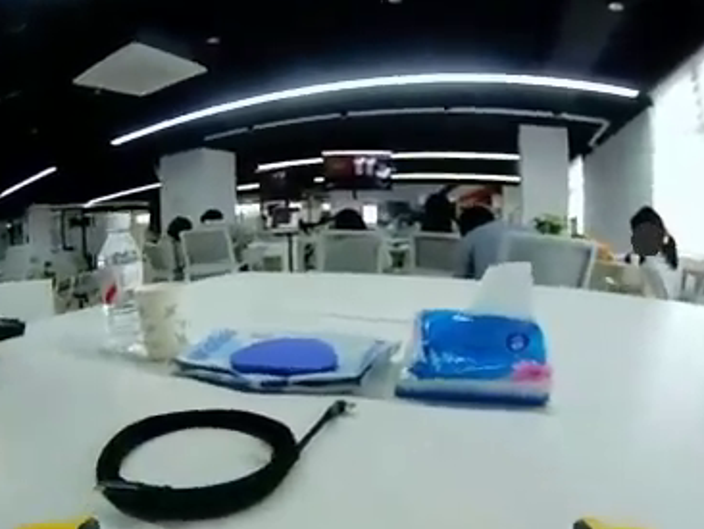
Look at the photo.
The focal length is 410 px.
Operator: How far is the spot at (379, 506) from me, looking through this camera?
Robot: 18.4 cm
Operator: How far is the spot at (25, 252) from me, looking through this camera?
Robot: 213.5 cm
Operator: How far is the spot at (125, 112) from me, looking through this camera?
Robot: 456.8 cm
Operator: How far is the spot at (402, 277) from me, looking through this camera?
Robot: 115.4 cm
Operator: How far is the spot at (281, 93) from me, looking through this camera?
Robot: 454.8 cm
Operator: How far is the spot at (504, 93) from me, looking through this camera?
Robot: 485.2 cm
